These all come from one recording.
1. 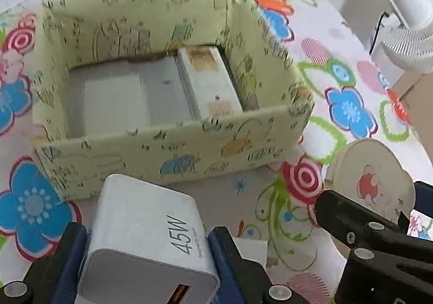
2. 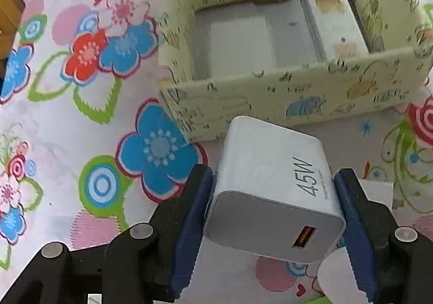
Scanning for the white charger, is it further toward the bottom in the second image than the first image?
no
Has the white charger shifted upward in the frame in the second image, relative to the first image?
yes
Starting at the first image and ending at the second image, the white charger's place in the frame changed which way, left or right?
right
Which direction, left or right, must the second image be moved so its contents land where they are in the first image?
left
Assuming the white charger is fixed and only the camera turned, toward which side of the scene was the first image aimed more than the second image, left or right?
right
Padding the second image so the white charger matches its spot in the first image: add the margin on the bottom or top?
top
